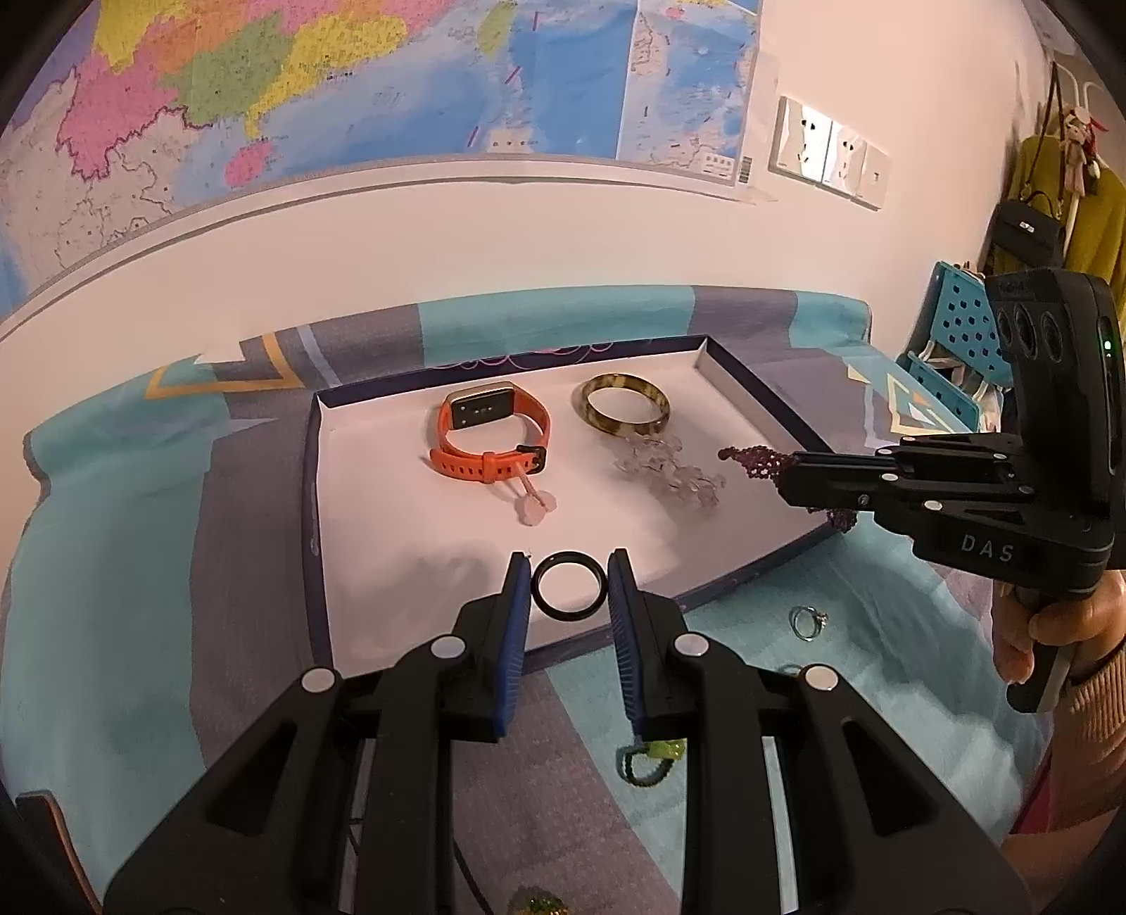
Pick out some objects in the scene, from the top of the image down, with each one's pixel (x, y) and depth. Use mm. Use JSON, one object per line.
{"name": "white wall socket", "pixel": [803, 134], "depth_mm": 309}
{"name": "white wall socket", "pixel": [846, 149], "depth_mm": 332}
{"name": "white wall socket", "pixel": [872, 190], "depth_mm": 385}
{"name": "orange smart watch", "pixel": [469, 407], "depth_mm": 253}
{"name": "green brown bangle", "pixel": [590, 414], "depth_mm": 275}
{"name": "white shallow box", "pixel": [404, 544], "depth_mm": 199}
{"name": "green hair tie", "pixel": [666, 753], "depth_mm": 135}

